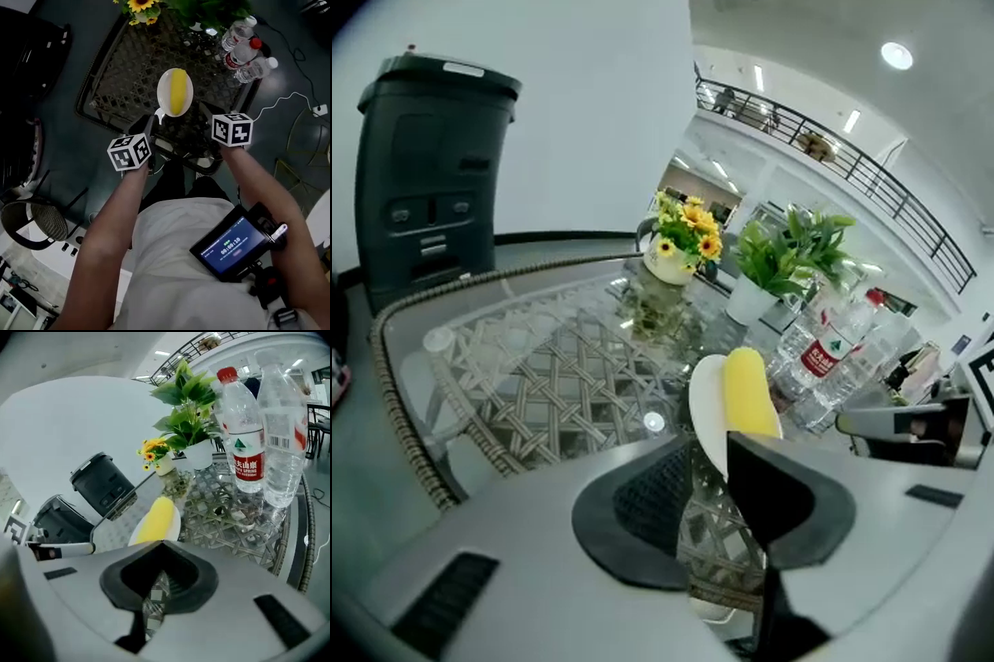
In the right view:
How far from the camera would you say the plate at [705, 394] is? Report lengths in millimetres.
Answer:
218 mm
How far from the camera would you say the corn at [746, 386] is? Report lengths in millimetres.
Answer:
210 mm
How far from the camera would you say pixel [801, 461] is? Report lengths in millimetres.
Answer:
59 mm
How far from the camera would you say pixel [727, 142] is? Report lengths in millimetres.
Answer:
3427 mm
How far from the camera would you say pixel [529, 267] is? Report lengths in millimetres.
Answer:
289 mm
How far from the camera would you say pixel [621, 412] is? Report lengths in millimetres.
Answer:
195 mm
